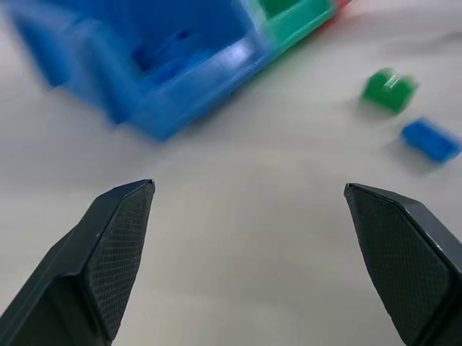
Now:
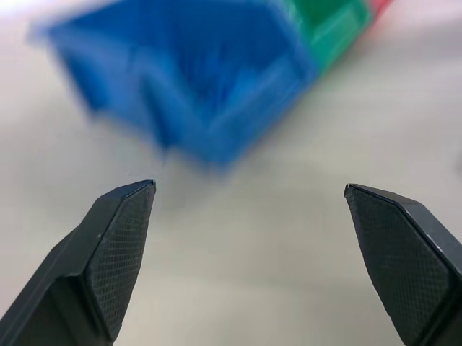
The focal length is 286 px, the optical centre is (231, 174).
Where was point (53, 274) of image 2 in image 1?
on the gripper
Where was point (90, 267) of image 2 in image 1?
on the gripper
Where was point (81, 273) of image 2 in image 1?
on the gripper
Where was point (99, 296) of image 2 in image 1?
on the gripper
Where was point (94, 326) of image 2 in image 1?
on the gripper
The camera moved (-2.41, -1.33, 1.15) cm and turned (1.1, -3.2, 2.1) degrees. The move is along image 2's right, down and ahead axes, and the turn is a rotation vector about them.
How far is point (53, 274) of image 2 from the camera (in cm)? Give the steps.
Match in image 1: it moves with the camera, so can't triangulate
Estimated depth ≈ 5.6 cm
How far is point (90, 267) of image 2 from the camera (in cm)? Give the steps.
Match in image 1: it moves with the camera, so can't triangulate
Estimated depth ≈ 5.8 cm
